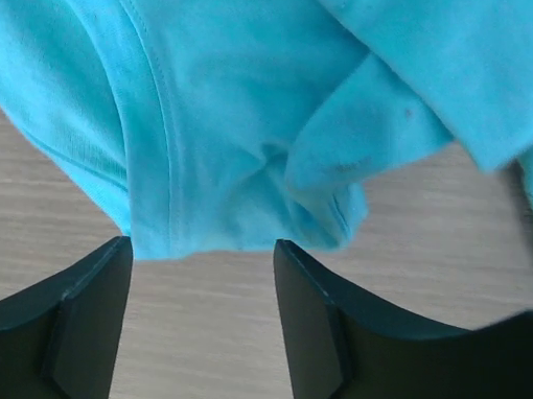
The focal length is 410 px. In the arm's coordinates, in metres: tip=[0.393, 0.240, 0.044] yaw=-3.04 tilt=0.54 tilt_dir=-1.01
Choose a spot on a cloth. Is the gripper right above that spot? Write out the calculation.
Cloth: pixel (221, 92)
Spot straight below the gripper: (206, 236)
Offset right in the picture: about 0.004 m
Offset up in the picture: about 0.054 m
Picture right, in the arm's axes = (cos(yaw), sin(yaw)) = (cos(-3.04), sin(-3.04)) = (-0.995, -0.101)
Picture up, in the arm's axes = (-sin(yaw), cos(yaw)) = (0.101, -0.995)
Move = offset right * picture right + offset up * picture up = 0.004 * (-0.995, -0.101) + 0.054 * (0.101, -0.995) = (0.001, -0.054) m
Goal = tip + move = (0.393, 0.240) + (0.001, -0.054) = (0.394, 0.186) m
Distance to move = sqrt(0.001^2 + (-0.054)^2) = 0.054 m
Lined up (within 0.02 m)? 0.054 >= 0.02, so no
